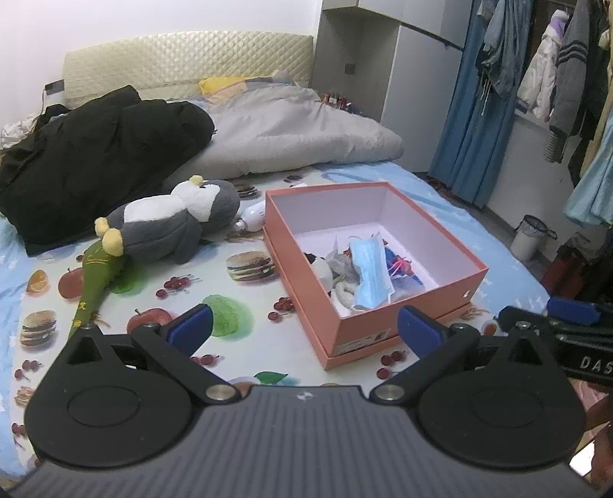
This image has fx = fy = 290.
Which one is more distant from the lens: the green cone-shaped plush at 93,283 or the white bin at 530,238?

white bin

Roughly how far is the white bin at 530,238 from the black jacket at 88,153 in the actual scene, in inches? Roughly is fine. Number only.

94

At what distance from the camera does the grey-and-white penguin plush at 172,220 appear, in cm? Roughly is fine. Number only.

51

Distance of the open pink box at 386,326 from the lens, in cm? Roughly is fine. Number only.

38

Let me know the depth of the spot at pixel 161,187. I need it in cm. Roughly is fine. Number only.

65

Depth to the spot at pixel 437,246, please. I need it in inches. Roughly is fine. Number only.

22

